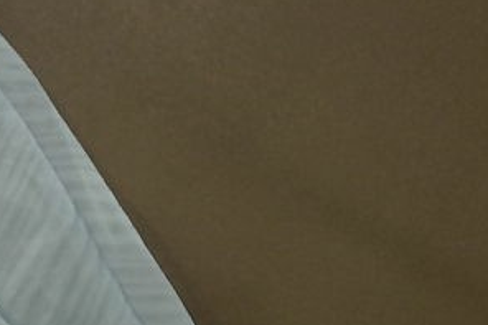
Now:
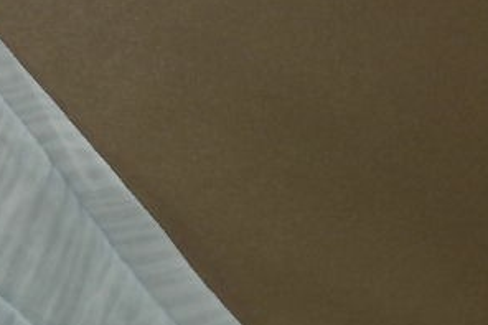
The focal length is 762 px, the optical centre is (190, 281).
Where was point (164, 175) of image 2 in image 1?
[181, 237]
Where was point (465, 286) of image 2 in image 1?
out of view
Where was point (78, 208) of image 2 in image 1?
[97, 259]
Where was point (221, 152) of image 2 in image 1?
[237, 222]
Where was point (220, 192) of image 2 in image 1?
[232, 260]
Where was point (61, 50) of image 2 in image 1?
[95, 100]
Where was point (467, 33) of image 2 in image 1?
[484, 137]
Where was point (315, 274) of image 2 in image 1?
out of view
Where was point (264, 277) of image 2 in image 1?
out of view
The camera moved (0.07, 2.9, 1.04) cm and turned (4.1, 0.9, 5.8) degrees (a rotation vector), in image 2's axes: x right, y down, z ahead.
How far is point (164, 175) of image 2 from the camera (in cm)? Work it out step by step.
Same point in image 1: (181, 237)
Lens distortion: small
With the camera's turn undone = (181, 237) rotated by (-4.1, -0.9, -5.8) degrees = (167, 293)
Shift in y = 293 - 175 = 118 px
Pixels from centre = 293 - 281 = 12 px
Depth = (focal length · move down - pixels from centre · move ahead) / shift = (762 · 2.9 - 12 · 1.04) / 118 = (2209.8 - 12.48) / 118 = 2197.32 / 118 = 18.6 cm
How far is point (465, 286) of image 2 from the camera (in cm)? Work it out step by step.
Same point in image 1: out of view, so can't triangulate
Depth by eye ≈ 16.8 cm
